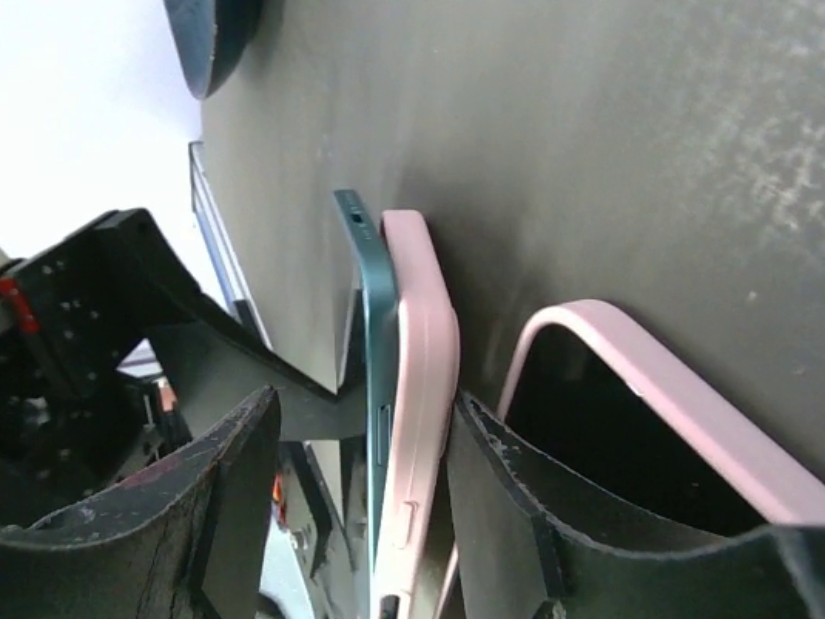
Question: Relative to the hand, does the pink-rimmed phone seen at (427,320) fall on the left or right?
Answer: With the gripper as reference, the pink-rimmed phone seen at (427,320) sits to the right.

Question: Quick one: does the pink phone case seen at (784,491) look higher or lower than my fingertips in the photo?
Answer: The pink phone case seen at (784,491) is lower in the photo.

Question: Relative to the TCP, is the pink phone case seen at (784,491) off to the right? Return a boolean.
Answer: true

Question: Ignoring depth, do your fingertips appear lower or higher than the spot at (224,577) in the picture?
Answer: The fingertips are higher in the picture.

